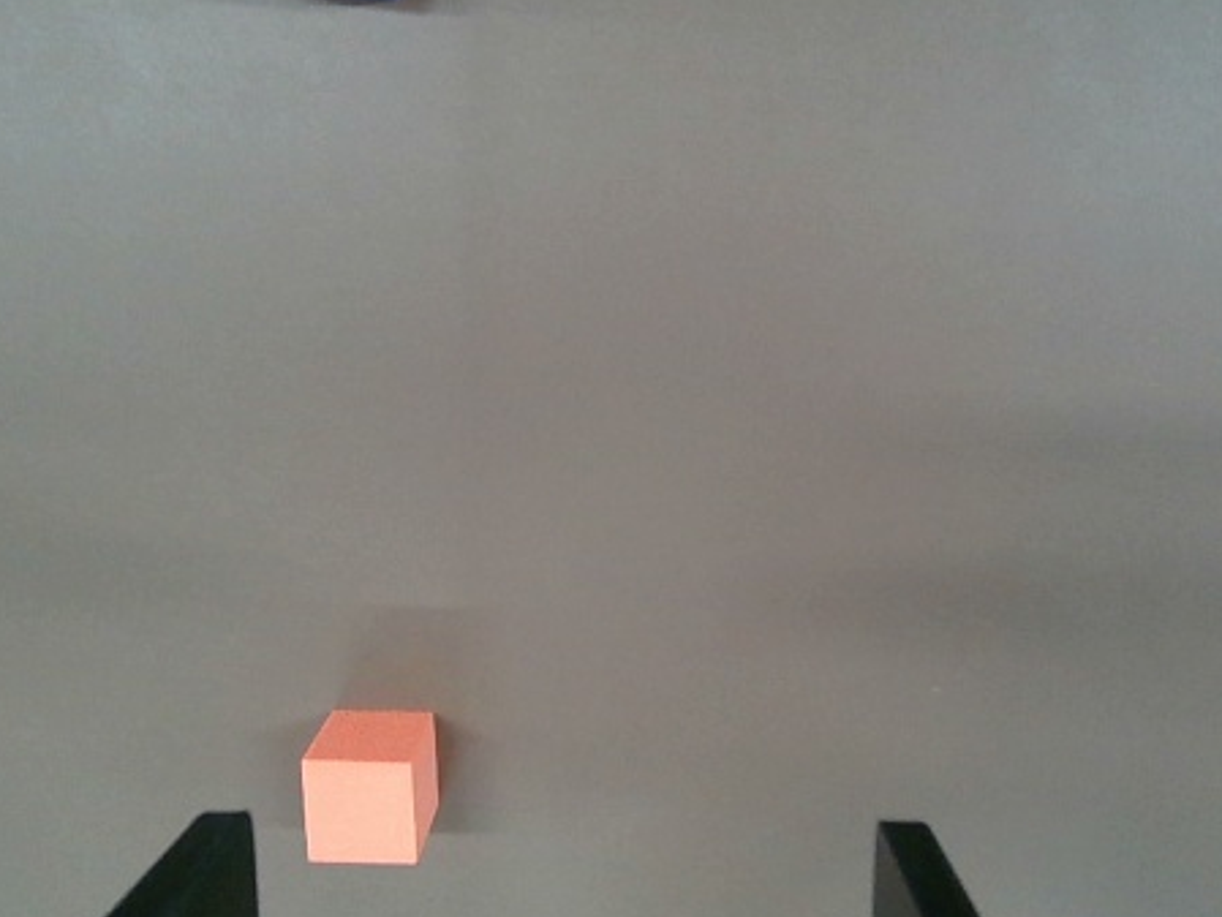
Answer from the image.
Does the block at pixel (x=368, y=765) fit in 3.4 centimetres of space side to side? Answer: No.
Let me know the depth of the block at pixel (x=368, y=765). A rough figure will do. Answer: Roughly 0.56 metres from the viewpoint.
